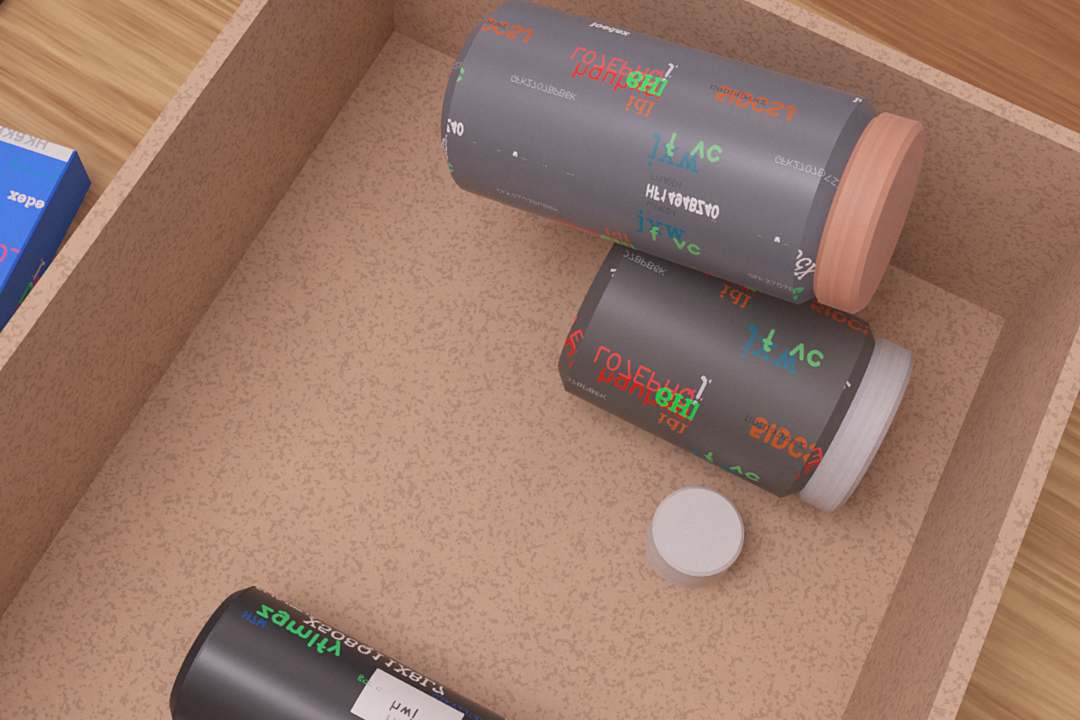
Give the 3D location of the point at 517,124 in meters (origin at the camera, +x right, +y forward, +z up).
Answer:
(-0.007, 0.465, 0.078)

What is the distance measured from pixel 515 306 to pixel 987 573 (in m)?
0.224

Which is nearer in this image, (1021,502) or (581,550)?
(1021,502)

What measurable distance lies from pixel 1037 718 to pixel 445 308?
27.3 centimetres

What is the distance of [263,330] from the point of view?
555 millimetres

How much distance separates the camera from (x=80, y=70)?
59.7 centimetres

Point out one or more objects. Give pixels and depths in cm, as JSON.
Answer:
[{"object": "jar", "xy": [682, 153], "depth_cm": 44.4}]

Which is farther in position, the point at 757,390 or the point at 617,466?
the point at 617,466

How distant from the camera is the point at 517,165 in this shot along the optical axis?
47.1 centimetres

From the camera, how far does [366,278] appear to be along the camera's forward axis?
1.858 ft

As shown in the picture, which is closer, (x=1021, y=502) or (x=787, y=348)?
(x=1021, y=502)

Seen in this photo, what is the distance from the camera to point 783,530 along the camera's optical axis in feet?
1.767

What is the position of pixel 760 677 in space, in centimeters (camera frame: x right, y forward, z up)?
(8.1, 51.7, -11.7)

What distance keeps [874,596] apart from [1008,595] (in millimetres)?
53

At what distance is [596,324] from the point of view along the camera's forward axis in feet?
1.623

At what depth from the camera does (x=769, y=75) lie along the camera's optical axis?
0.455 meters

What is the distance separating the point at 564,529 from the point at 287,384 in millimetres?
122

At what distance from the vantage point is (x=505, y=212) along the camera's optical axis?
582mm
